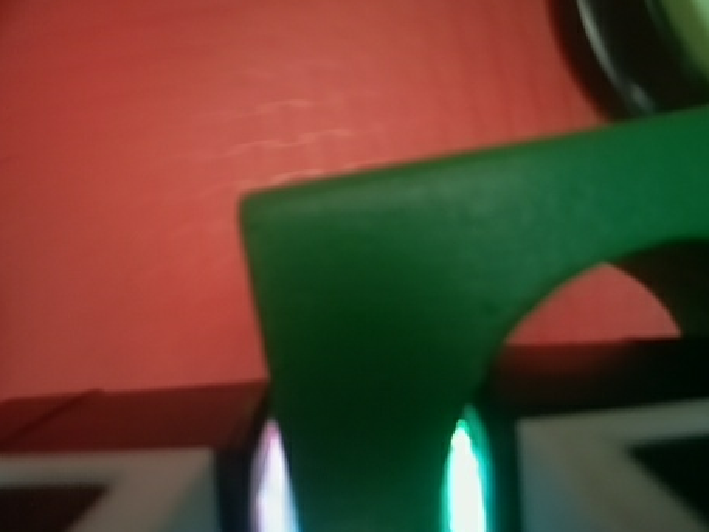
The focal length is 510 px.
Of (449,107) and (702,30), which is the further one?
(449,107)

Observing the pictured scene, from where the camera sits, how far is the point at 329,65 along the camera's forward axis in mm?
120

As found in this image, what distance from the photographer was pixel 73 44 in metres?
0.113

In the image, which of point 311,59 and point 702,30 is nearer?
point 702,30

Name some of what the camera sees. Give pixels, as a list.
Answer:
- green arch block (407,326)

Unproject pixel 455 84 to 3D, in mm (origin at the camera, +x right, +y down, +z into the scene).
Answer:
(25, -45, 124)

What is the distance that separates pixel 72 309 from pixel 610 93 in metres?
0.145

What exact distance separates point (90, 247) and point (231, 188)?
0.035 metres

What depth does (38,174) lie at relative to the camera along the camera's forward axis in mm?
115

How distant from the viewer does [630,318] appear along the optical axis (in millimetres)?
136

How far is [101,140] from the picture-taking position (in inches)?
4.56

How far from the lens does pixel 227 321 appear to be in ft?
0.405

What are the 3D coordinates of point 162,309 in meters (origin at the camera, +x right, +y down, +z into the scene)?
(-0.045, 0.010, 0.122)

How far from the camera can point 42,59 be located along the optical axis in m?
0.113

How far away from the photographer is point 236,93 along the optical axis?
11.8 cm

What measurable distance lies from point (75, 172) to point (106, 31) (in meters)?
0.033

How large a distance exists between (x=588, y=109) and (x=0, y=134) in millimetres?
143
